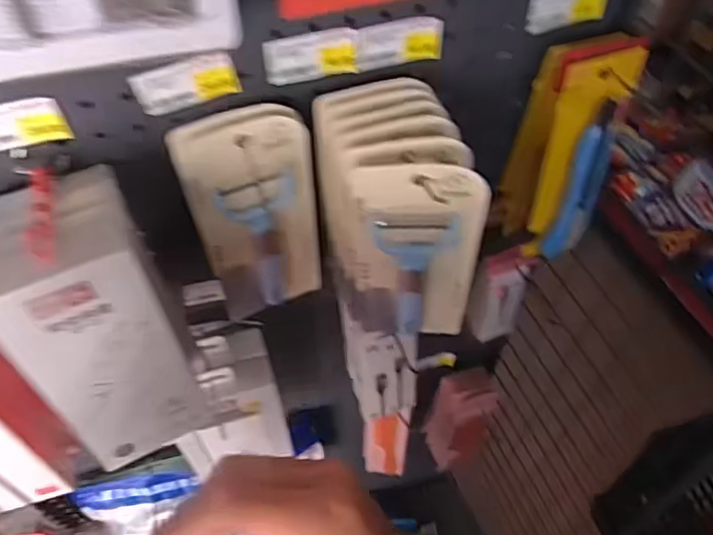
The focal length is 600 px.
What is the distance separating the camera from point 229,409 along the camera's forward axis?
1.896 ft

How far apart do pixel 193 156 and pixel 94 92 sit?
0.069m

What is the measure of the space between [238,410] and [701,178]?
1.622 meters

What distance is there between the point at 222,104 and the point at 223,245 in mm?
107

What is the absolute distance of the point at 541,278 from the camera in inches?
28.35

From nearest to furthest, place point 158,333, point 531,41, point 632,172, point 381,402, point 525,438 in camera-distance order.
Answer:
point 158,333 < point 531,41 < point 381,402 < point 525,438 < point 632,172

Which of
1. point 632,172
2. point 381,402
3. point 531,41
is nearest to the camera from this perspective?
point 531,41

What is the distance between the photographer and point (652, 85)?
197.4cm

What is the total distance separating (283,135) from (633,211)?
1.841m

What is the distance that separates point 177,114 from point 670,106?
6.243 ft

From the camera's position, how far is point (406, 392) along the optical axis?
0.708 metres

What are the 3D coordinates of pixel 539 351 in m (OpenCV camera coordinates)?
(0.247, 0.113, 0.784)

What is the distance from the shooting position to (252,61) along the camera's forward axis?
40.6cm

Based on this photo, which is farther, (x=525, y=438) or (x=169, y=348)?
(x=525, y=438)

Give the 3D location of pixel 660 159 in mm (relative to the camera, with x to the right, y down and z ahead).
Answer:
(955, -337, 1853)

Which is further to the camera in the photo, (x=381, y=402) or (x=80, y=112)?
(x=381, y=402)

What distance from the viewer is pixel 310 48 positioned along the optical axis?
412 millimetres

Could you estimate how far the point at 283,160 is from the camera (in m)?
0.433

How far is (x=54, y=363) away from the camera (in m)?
0.353

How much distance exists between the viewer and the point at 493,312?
0.686 meters

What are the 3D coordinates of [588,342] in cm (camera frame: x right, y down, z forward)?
(26.9, 8.7, 67.4)

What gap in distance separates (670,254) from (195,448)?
169.4cm

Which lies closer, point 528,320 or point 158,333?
point 158,333
